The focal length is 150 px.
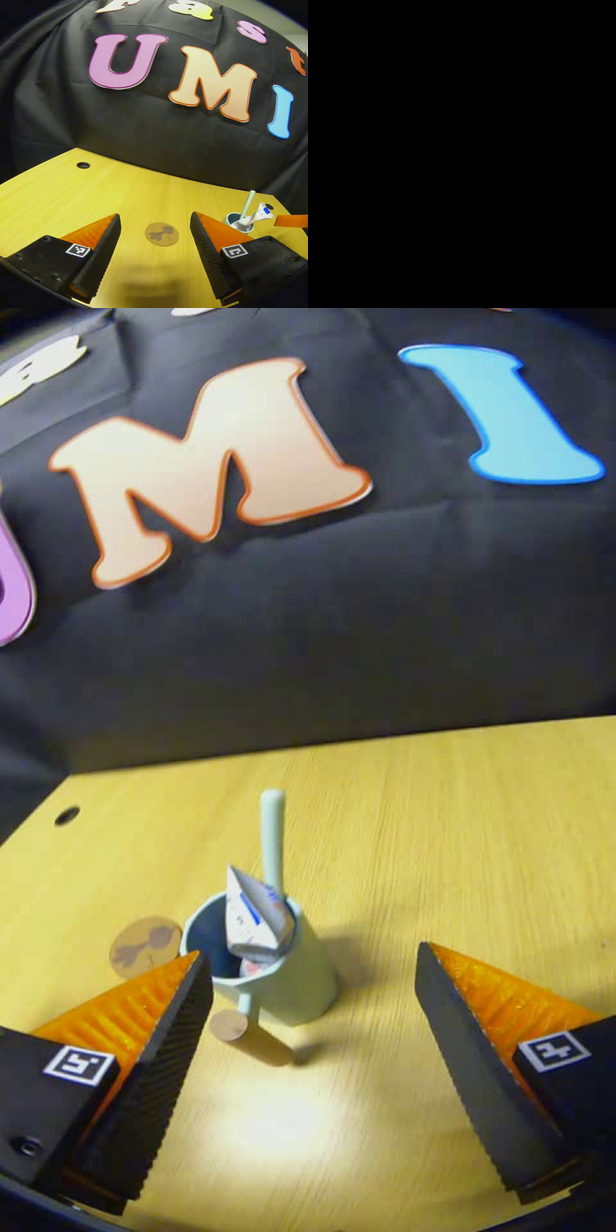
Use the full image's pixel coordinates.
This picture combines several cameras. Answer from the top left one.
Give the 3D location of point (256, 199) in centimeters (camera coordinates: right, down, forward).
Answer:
(47.7, 24.5, 51.7)

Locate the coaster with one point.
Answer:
(162,234)

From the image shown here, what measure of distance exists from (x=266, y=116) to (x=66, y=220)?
0.79 metres

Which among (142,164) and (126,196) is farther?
(142,164)

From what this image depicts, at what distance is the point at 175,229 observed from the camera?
31.1 cm

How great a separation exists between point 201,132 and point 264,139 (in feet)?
0.99

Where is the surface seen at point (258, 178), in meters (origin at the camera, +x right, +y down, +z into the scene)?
(0.510, 0.136, 0.561)

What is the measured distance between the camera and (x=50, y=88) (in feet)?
1.46

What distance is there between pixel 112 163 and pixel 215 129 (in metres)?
0.44

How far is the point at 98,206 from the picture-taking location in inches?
12.63

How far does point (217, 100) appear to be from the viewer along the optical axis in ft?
1.53

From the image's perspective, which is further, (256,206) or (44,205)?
(256,206)

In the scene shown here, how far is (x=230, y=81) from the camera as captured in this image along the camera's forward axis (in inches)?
16.98

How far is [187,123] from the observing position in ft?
1.69

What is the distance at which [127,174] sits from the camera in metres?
0.52

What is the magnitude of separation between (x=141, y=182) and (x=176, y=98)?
0.36 meters

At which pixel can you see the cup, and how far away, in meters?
[234,218], 0.261 meters

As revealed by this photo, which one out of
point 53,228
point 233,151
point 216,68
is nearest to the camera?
point 53,228

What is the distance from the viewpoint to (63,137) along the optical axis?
0.55 m
